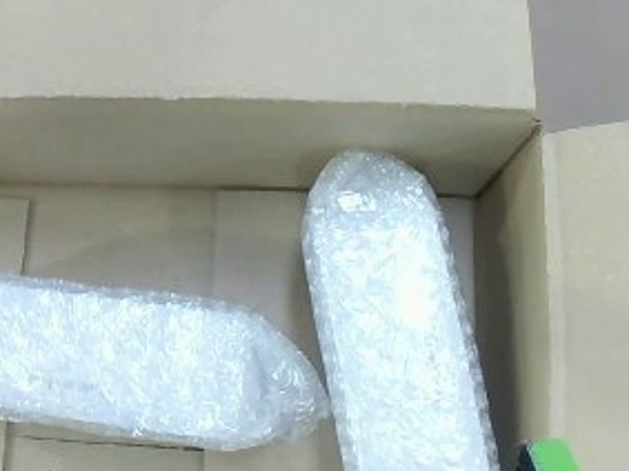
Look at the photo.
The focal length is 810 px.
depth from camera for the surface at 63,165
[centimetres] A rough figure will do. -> 35
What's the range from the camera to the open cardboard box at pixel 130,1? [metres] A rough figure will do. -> 0.28
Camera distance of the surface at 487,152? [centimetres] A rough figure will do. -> 33
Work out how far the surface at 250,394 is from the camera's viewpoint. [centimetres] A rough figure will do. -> 29
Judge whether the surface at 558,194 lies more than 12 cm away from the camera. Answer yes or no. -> yes
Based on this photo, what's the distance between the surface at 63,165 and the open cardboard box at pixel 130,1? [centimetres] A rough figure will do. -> 10
